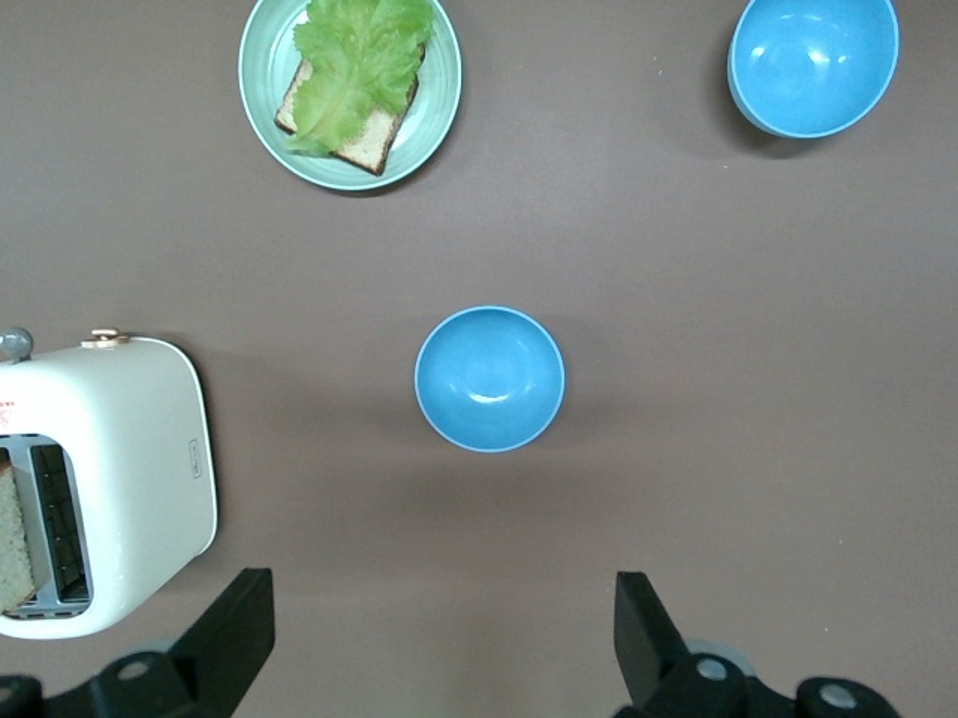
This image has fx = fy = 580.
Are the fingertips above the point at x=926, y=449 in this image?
No.
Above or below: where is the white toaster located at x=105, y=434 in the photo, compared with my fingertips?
Above.
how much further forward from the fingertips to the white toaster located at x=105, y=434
26.5 centimeters.
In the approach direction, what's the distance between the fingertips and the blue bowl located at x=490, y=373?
39.8 centimeters.
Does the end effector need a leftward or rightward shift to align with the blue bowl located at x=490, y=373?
Right.
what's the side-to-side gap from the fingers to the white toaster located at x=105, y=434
27.3 centimeters to the left.
